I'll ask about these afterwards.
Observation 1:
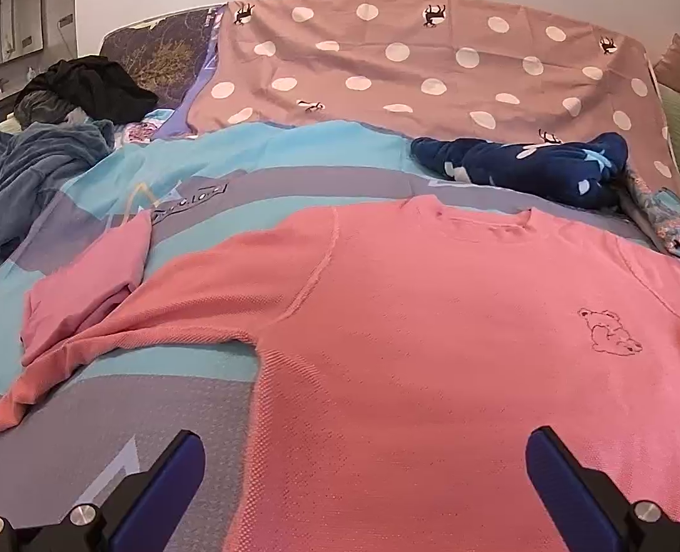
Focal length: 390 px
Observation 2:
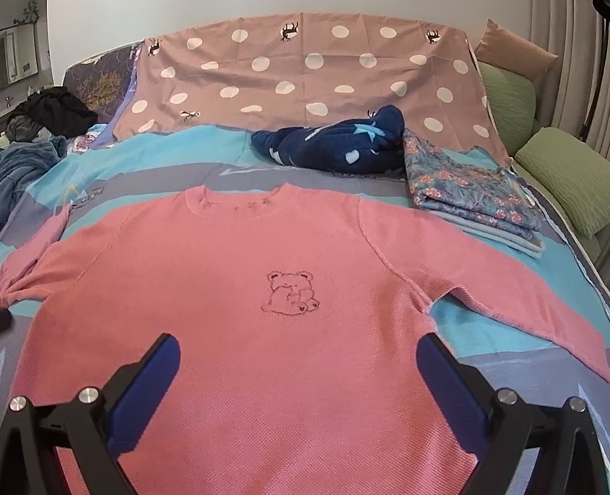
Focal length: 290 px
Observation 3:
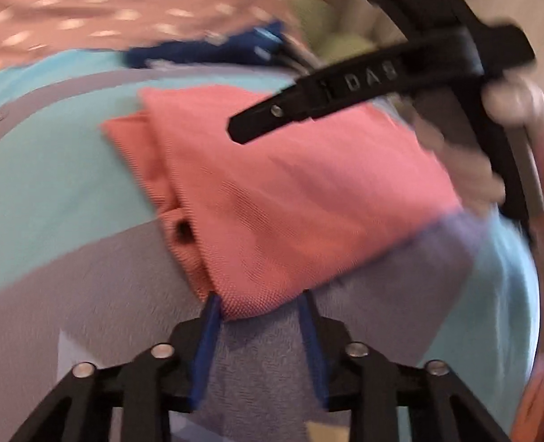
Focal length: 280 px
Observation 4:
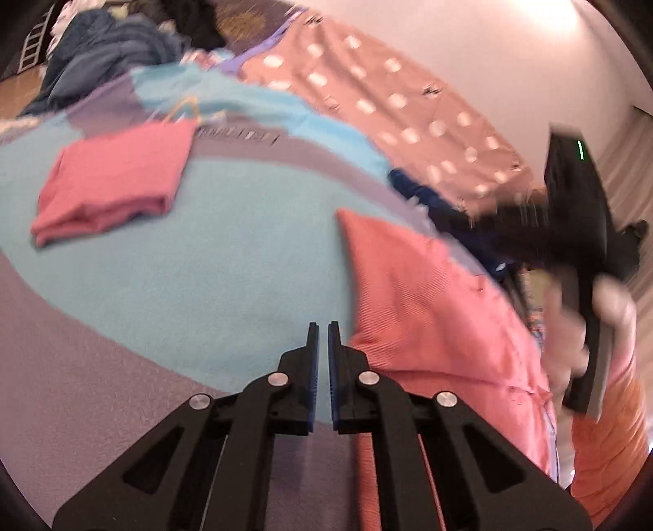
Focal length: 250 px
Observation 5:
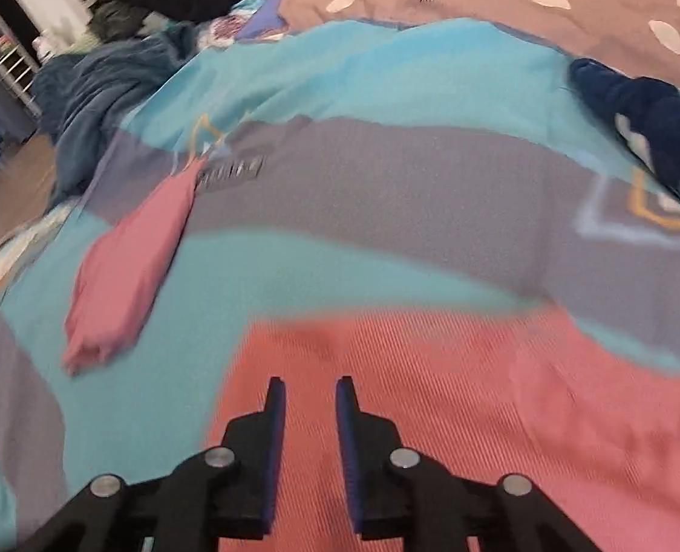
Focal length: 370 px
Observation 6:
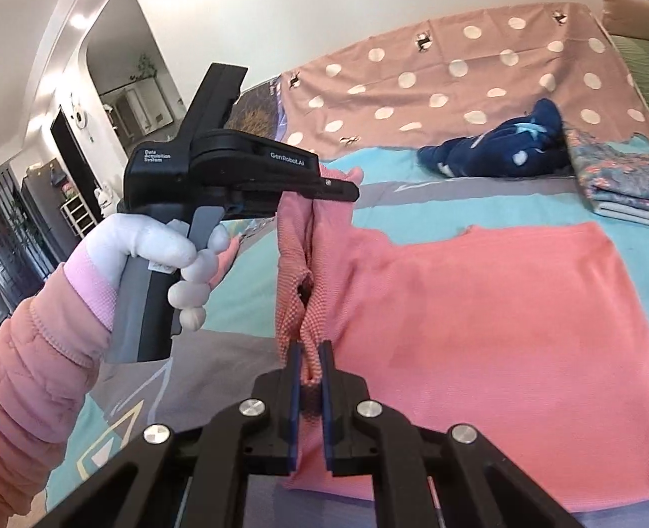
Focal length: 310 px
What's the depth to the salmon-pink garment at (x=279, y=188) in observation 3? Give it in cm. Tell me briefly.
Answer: The depth is 19.9 centimeters.
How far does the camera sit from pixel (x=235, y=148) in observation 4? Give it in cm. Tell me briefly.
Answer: It's roughly 29.9 centimeters from the lens.
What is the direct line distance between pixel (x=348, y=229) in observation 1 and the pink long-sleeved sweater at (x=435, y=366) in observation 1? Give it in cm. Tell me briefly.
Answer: About 15.8 centimeters apart.
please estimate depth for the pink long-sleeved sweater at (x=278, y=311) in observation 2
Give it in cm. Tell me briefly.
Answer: I'd say 23.8 centimeters.
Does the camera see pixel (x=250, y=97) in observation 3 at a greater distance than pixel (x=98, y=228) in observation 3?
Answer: Yes.
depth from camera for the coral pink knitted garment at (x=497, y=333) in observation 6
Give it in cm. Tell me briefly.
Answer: About 20.4 centimeters.
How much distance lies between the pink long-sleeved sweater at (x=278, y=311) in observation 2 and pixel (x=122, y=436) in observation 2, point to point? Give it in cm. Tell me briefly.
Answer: About 18.4 centimeters.
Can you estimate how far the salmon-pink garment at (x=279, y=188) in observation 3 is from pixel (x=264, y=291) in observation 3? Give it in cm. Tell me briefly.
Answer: ~8.4 centimeters
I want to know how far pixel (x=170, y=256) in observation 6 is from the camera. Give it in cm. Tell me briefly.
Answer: 16.5 centimeters or so.
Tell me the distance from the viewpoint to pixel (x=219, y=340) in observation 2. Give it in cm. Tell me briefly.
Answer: 21.2 centimeters.
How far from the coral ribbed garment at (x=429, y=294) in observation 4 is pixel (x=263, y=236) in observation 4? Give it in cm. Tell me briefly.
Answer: The distance is about 14.7 centimeters.
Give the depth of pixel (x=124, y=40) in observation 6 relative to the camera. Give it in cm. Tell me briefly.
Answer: Pixel (x=124, y=40) in observation 6 sits about 208.3 centimeters away.
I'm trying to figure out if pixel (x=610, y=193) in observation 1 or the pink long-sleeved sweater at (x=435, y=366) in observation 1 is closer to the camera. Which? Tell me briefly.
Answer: The pink long-sleeved sweater at (x=435, y=366) in observation 1.
